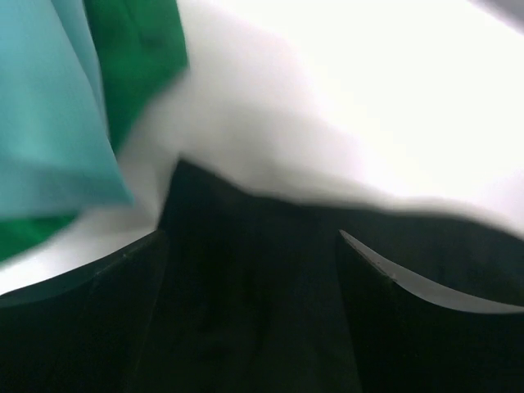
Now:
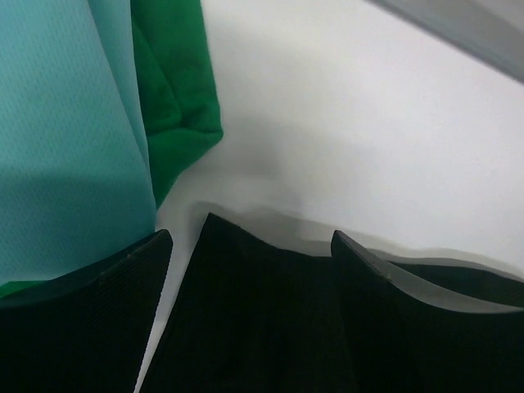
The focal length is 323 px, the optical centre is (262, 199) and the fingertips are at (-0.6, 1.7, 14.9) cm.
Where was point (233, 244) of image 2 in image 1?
[208, 191]
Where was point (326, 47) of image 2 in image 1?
out of view
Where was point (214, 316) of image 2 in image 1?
[192, 267]
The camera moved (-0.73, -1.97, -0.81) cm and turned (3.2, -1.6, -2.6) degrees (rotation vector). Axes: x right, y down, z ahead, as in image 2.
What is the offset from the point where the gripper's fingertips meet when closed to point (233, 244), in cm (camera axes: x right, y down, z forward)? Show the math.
In image 1: (208, 191)
Lens distortion: small
With the camera's turn undone = (208, 191) rotated by (-3.2, 1.6, 2.6) degrees = (217, 207)
Shift in y = 207 - 244 = -37 px
Pixels from centre = 207 - 199 = 8 px
Depth = (focal length × move down - pixels from centre × move ahead) / shift = (323 × (-1.97) - 8 × (-0.81)) / (-37) = (-636.31 - (-6.48)) / (-37) = -629.83 / (-37) = 17.0 cm
Right of the camera = (x - centre x) × depth / focal length = (233 - 262) × 17.0 / 323 = -1.5 cm
Down from the camera = (y - centre y) × depth / focal length = (244 - 199) × 17.0 / 323 = 2.4 cm
From the fingertips = (right, down, depth) - fingertips = (-1.5, 2.4, 17.0) - (-0.6, 1.7, 14.9) = (-0.9, 0.7, 2.1) cm
Between the fingers? no
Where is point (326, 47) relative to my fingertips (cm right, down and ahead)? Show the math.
In image 1: out of view, so can't triangulate
Depth by eye ≈ 17.2 cm
Right of the camera = (x - centre x) × depth / focal length = (326 - 262) × 17.2 / 323 = 3.4 cm
Down from the camera = (y - centre y) × depth / focal length = (47 - 199) × 17.2 / 323 = -8.1 cm
From the fingertips = (right, down, depth) - fingertips = (3.4, -8.1, 17.2) - (-0.6, 1.7, 14.9) = (4.0, -9.8, 2.3) cm
Between the fingers? no
